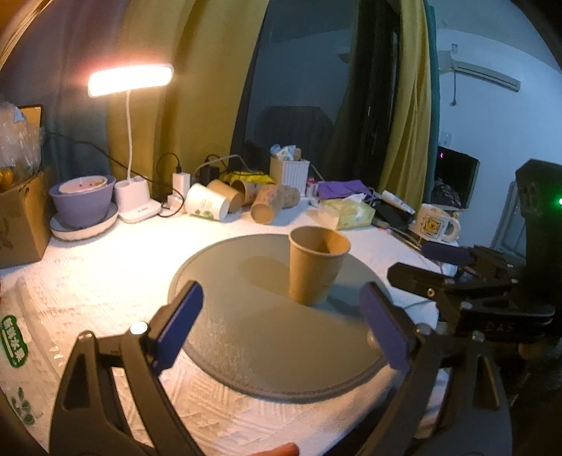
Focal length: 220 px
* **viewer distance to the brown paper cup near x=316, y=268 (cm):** 22
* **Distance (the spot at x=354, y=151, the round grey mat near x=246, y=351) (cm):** 122
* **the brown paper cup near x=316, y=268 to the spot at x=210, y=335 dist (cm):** 13
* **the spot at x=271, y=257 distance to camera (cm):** 35
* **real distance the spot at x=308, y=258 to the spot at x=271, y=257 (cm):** 13
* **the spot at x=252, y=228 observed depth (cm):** 44
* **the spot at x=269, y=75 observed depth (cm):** 60
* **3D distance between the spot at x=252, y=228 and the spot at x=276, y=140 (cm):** 45
